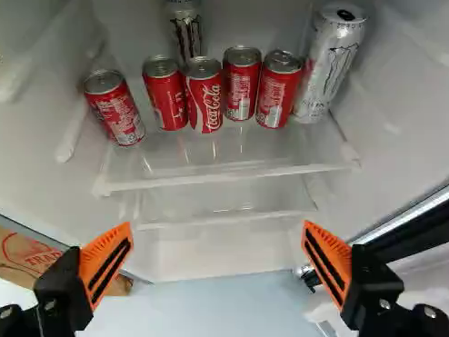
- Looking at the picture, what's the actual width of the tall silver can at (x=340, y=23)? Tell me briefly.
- About 2.1 inches, judging by the image.
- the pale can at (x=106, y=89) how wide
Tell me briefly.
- About 2.1 inches.
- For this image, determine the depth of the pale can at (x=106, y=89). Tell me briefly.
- Somewhere near 11.1 inches.
